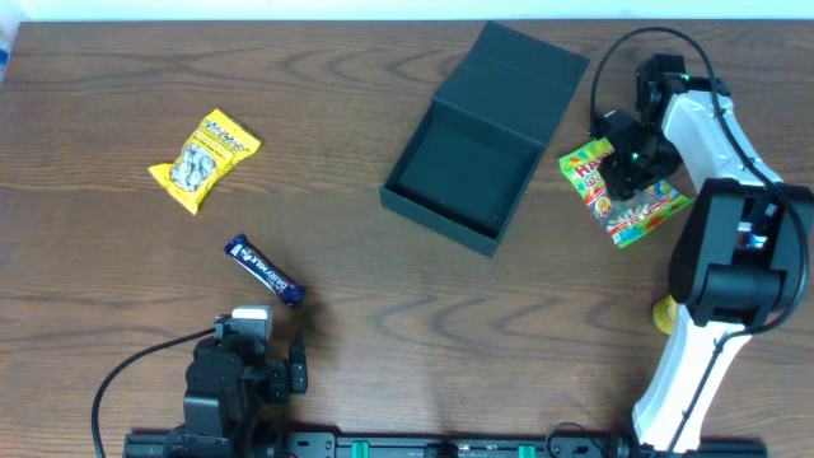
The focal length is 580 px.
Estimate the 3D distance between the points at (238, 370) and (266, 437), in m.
0.145
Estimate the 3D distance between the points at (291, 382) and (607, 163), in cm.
53.8
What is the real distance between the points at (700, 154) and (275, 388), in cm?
55.1
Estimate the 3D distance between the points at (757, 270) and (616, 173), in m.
0.335
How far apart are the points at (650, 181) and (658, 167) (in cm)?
3.2
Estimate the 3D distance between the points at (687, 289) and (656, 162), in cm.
29.8
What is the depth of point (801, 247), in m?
0.514
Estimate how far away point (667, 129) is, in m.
0.673
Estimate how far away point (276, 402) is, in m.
0.727
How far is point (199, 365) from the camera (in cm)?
59.8
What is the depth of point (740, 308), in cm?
54.0
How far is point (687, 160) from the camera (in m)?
0.628
